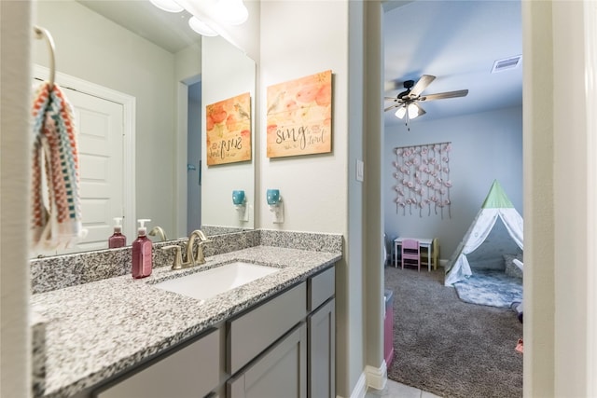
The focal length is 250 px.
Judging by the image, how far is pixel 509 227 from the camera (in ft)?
11.6

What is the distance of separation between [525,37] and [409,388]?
1.90 m

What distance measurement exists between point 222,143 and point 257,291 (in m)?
1.07

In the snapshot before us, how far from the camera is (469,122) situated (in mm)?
4395

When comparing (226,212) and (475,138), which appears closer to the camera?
(226,212)

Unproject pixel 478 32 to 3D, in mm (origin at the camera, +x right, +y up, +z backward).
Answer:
(1671, 1553, -2314)

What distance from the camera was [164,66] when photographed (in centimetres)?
122

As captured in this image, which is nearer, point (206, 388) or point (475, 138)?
point (206, 388)

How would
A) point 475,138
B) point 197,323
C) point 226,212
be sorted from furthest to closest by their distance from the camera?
point 475,138 → point 226,212 → point 197,323

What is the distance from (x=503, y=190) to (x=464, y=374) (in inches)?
128

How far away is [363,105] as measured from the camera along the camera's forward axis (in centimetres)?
164

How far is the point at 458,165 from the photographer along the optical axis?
14.6 ft

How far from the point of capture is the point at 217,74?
1.51 m

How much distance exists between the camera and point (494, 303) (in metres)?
2.87

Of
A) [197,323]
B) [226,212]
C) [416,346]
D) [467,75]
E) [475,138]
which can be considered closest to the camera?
[197,323]

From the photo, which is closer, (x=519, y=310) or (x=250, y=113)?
(x=250, y=113)

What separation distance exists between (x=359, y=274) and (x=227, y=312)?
3.49 feet

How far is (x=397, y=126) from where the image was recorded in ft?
16.2

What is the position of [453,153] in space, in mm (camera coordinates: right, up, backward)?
(2807, 826, -4496)

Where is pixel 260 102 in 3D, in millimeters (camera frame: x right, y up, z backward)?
(-256, 650, -1683)

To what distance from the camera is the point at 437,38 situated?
7.92ft

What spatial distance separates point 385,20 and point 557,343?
2488 mm

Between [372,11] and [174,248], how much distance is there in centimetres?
187
